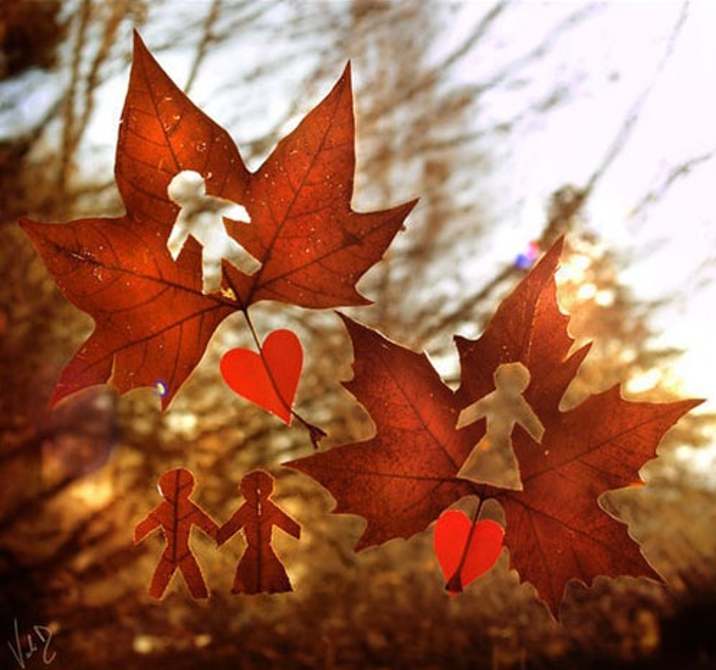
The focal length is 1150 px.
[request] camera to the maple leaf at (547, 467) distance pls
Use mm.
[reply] 475
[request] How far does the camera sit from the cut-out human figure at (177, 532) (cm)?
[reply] 49.8
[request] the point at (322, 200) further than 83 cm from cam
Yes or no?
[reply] no
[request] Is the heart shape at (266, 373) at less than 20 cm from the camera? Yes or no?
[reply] no
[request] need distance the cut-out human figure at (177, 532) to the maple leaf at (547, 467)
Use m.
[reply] 0.162
